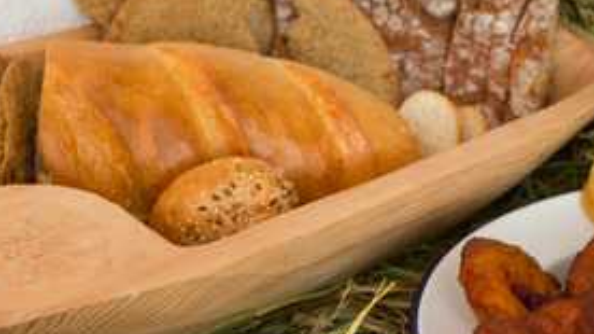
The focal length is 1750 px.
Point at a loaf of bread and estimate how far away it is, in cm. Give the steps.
Pixel: (207, 119)
Edges: (44, 110), (409, 132)
Span in the image = sqrt((409 - 44)**2 + (132 - 110)**2) = 366 px
Actual span ~ 19.7 cm
Distance = focal length * actual span / span in the image = 1750 * 19.7 / 366 = 94.2 cm
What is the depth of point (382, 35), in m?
1.07
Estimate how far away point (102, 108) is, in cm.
90.9
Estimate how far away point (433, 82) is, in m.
1.06
